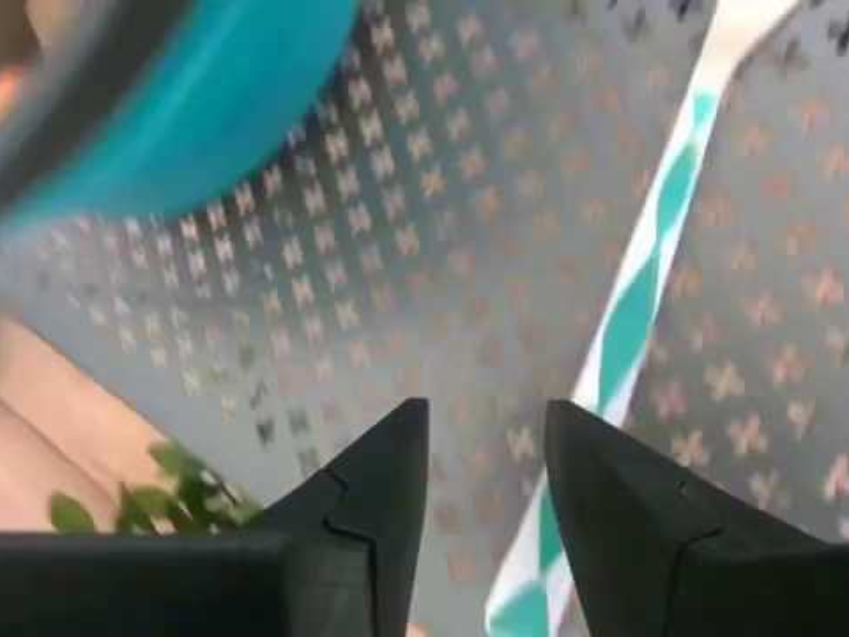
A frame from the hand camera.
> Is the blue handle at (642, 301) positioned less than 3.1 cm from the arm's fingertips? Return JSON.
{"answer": false}
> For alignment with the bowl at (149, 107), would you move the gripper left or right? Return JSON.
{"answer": "left"}
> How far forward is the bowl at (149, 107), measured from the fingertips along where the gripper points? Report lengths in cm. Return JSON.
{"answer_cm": 1.3}
